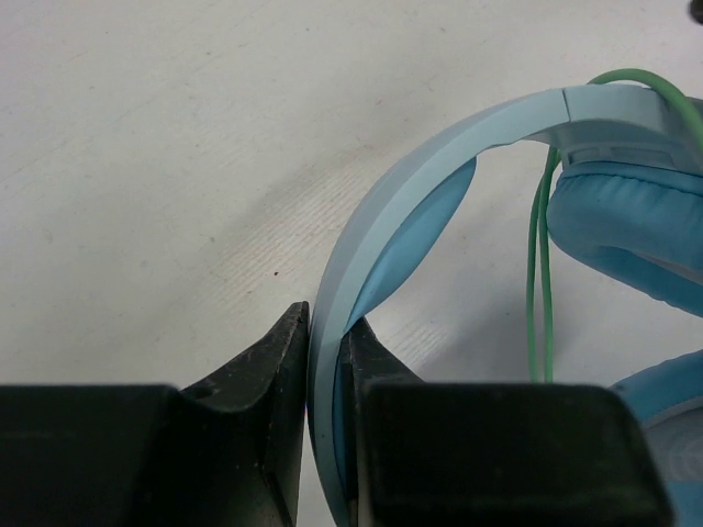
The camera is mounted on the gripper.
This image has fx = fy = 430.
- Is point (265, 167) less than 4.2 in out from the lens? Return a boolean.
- False
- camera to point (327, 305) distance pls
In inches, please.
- Roughly 4.5 in.
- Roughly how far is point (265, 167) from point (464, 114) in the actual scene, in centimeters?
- Roughly 14.4 cm.
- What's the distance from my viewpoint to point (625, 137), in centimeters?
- Roughly 12.4 cm.
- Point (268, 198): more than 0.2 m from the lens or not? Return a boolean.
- True
